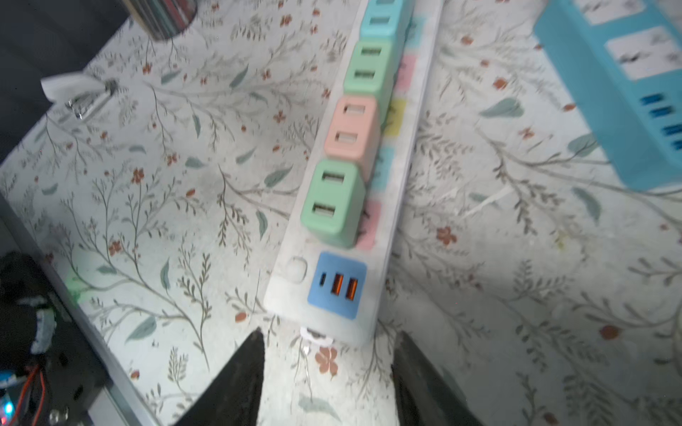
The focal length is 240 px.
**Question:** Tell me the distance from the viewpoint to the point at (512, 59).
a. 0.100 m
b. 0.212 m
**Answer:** b

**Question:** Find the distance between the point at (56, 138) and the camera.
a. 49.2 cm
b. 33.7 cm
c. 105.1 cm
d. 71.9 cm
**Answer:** b

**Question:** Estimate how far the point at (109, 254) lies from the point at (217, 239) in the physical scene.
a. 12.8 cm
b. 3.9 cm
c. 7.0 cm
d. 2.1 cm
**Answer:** a

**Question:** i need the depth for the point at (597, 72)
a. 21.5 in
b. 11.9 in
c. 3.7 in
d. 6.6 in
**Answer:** d

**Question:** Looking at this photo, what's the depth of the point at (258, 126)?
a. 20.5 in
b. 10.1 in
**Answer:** b

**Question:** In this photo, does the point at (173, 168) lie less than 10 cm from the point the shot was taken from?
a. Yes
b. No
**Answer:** b

